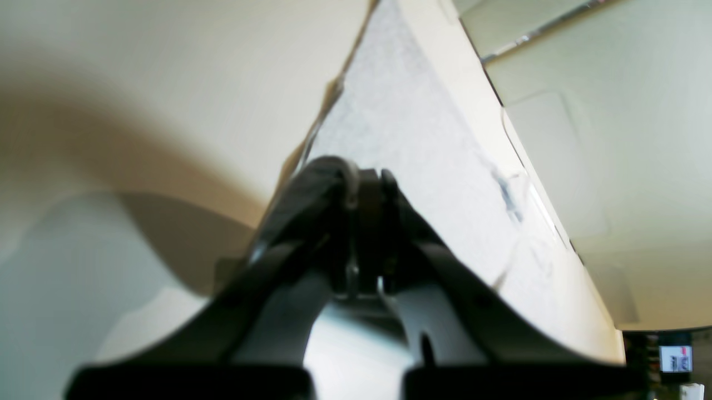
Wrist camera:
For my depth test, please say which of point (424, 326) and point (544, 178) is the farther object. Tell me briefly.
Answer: Point (544, 178), I'd say.
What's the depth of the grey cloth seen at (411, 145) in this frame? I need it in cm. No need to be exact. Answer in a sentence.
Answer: It's about 35 cm away.
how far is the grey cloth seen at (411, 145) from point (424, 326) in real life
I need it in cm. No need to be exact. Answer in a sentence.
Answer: My estimate is 29 cm.
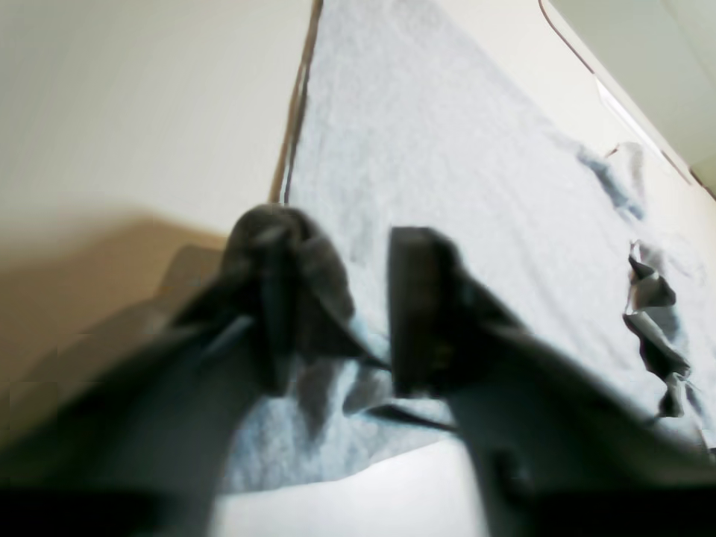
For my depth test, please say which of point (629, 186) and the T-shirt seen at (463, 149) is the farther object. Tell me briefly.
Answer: Point (629, 186), I'd say.
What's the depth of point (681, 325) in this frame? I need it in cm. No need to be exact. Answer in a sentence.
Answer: It's about 37 cm away.
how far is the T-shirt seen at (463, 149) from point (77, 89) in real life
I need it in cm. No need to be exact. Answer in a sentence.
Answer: My estimate is 23 cm.
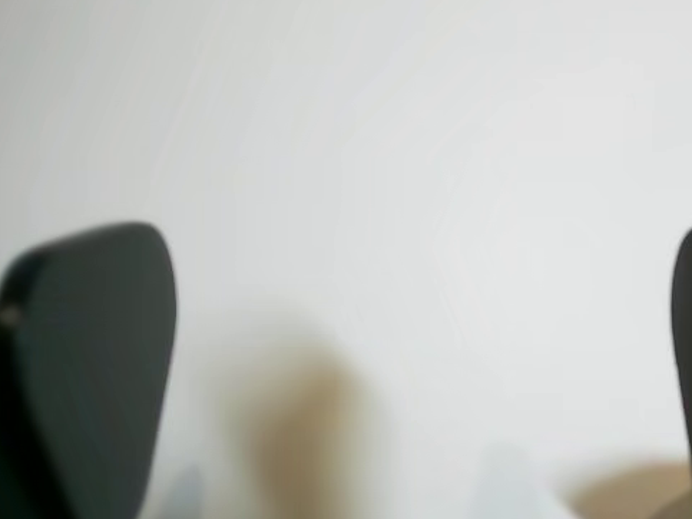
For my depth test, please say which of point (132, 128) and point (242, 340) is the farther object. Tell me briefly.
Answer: Point (132, 128), I'd say.
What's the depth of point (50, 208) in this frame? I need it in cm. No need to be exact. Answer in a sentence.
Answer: It's about 31 cm away.
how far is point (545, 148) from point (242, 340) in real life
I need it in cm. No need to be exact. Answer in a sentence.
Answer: My estimate is 11 cm.
